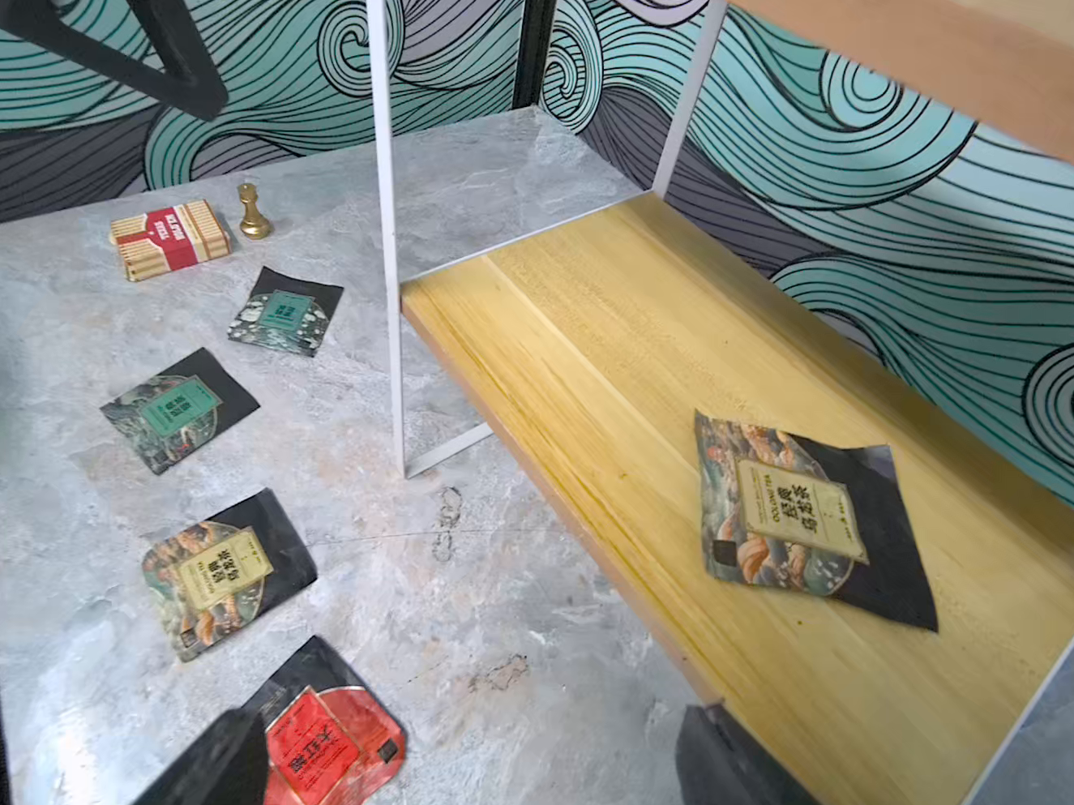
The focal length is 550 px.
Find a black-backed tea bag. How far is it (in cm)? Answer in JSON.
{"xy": [288, 311], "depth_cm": 49.1}
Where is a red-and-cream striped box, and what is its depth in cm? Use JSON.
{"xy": [164, 240], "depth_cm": 51.4}
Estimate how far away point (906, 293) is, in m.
0.50
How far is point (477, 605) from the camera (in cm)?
35.7
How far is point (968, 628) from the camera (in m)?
0.20
